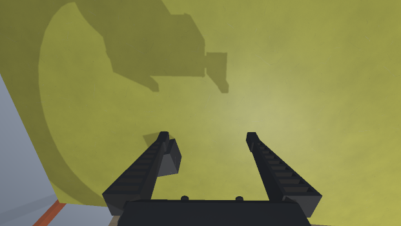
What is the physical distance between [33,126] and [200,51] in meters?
0.333

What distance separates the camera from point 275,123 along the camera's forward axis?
0.261 metres

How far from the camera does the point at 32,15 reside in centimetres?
20.8

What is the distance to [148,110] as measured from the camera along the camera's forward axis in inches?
10.22

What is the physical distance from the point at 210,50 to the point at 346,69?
7.96 inches

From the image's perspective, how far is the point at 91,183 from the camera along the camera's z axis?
33.9 centimetres

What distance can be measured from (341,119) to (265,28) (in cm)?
20.0

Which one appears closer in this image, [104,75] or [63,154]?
[104,75]

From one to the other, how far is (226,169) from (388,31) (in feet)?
1.033

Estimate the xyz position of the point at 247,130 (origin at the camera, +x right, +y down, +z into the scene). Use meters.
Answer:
(0.083, 0.030, 0.268)

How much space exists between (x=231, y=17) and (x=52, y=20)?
9.57 inches

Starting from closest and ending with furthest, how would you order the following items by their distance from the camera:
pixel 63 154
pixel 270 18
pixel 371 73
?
pixel 270 18 → pixel 371 73 → pixel 63 154

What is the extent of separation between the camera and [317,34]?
8.05 inches

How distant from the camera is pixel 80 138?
0.289 m

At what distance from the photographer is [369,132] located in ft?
0.857

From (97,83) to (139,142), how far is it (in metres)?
0.121

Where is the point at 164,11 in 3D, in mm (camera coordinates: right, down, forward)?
(-48, -133, 200)

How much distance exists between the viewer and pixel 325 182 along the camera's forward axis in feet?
1.023

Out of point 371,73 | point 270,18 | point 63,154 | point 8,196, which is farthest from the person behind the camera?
point 8,196

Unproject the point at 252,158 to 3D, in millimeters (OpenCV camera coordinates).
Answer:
(100, 88, 293)

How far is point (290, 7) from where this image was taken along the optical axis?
0.194 metres

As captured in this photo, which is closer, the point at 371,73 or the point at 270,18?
the point at 270,18
